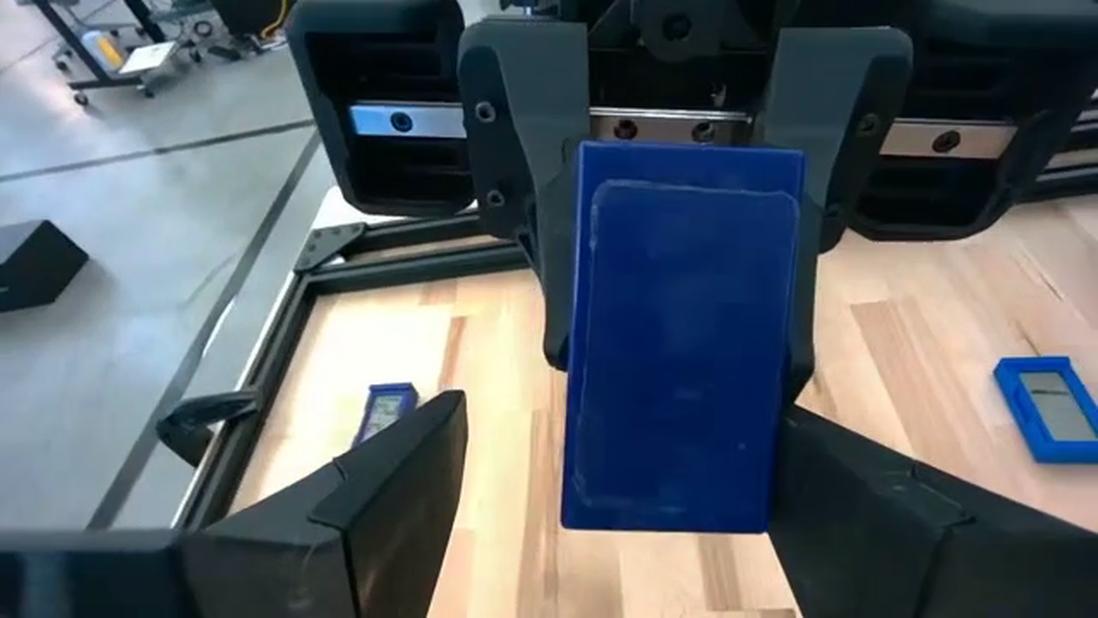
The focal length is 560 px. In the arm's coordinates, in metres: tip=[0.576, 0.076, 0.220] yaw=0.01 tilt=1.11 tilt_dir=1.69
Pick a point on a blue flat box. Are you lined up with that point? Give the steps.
Blue flat box: at (683, 335)
Where the gripper would land if lowered straight down: (605, 410)
Error right in the image: about 0.015 m
Error up in the image: about -0.008 m (measured in the arm's xy plane; from this camera angle, the point appears above the landing spot)
Image right, in the arm's axes = (cos(yaw), sin(yaw)) = (cos(0.01), sin(0.01)) = (1.000, 0.010)
Image up, in the arm's axes = (-sin(yaw), cos(yaw)) = (-0.010, 1.000)
Move = error right * image right + error up * image up = 0.015 * (1.000, 0.010) + (-0.008) * (-0.010, 1.000) = (0.015, -0.008) m
Goal = tip + move = (0.576, 0.076) + (0.015, -0.008) = (0.591, 0.068) m
Distance to move = sqrt(0.015^2 + (-0.008)^2) = 0.017 m
Lined up (within 0.02 m)? 0.017 < 0.02, so yes
